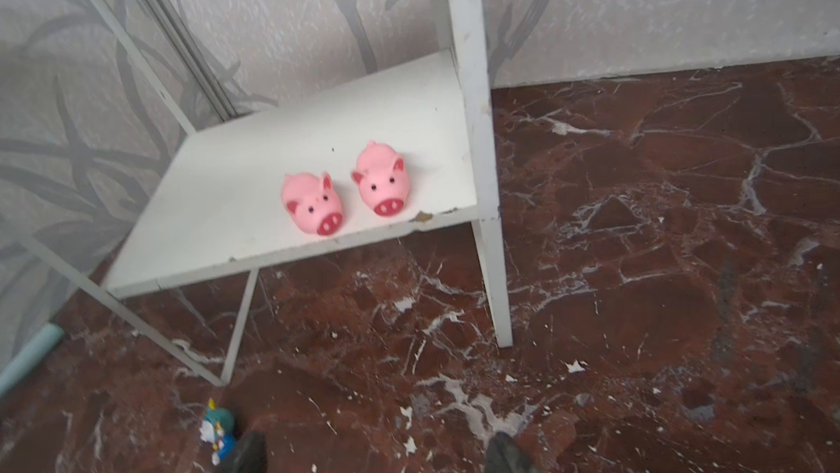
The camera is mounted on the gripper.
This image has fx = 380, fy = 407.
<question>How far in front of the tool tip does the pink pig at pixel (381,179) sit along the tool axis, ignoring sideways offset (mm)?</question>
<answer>143</answer>
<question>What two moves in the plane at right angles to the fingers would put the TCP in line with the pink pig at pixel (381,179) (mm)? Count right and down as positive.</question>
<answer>(+9, -17)</answer>
